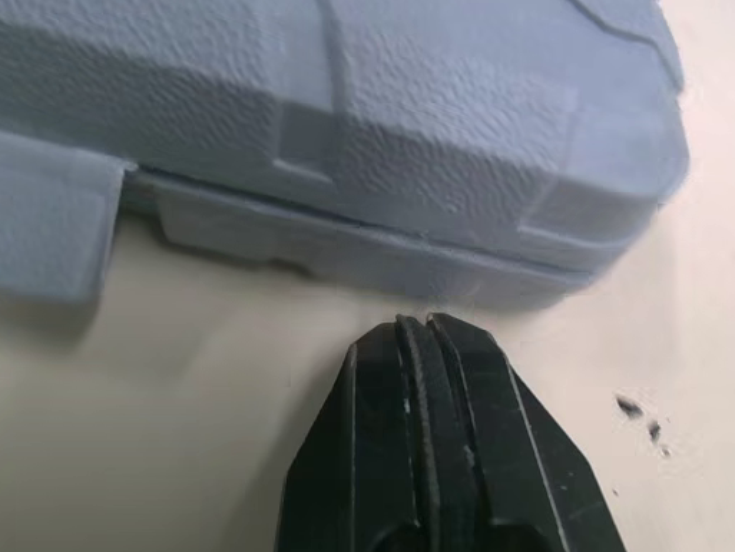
Measured from the camera, is point x=443, y=15 farther than point x=575, y=377?
no
Measured from the camera, is point x=675, y=399 farther than point x=360, y=149?
yes
Is distance camera to point x=606, y=95 smaller than 5.9 cm?
no
Estimate how far from the lens point x=391, y=177 is. (Unit: cm)
7
does the camera sit more than 3 cm from point x=523, y=142
yes
Measure the straight-line distance from point x=523, y=142 to point x=360, y=149. (Unit: cm)
2
